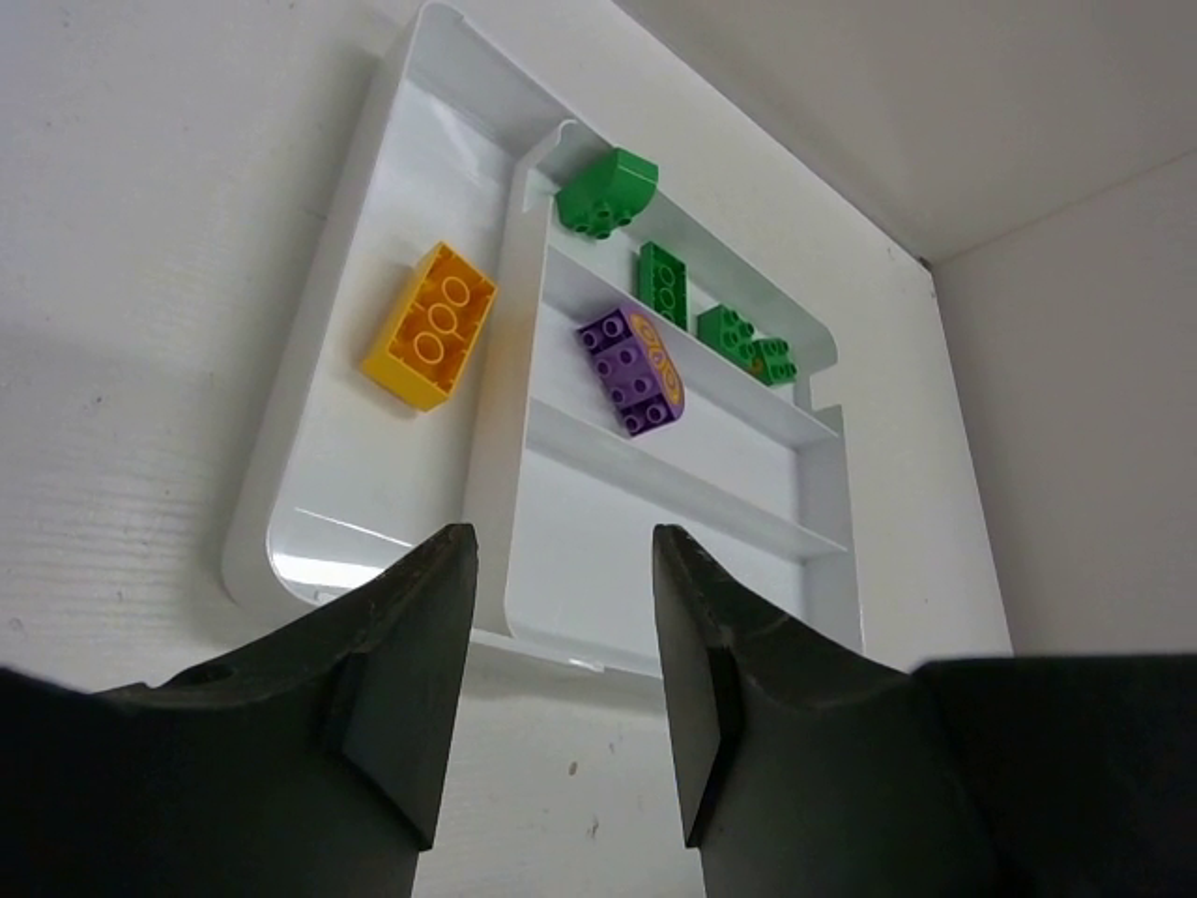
Input: Measure the purple brick @ (633, 365) for me, longest side. Reply in plain English.
Output: Roughly 6.1 cm.
Input: is the purple brick @ (633, 365) thinner than 2 cm across
(Y/N)
Output: N
Input: how far away is the green brick @ (659, 272) from the camera in this shot
Reply in plain English.
Output: About 42.6 cm from the camera.
